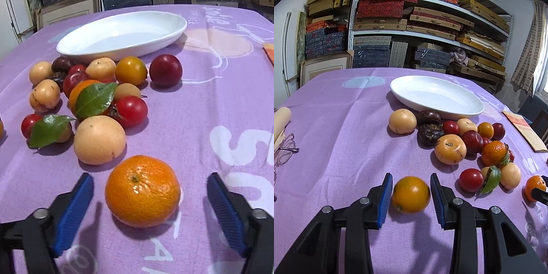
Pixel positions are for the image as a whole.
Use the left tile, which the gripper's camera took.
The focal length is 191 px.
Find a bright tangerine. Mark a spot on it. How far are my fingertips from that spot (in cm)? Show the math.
Where the fingertips would meet: pixel (150, 180), depth ≈ 12.9 cm
Bright tangerine: pixel (142, 192), depth ≈ 10.1 cm
Ahead = object depth - fingertip depth = 10.1 - 12.9 = -2.8 cm
Right of the fingertips ≈ -0.5 cm
Down from the fingertips ≈ -0.1 cm
Total distance = √(ahead² + right² + down²) = √((-2.8)² + (-0.5)² + (-0.1)²) = 2.8 cm
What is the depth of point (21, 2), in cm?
109.2
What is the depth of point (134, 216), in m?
0.100
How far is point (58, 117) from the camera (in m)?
0.172
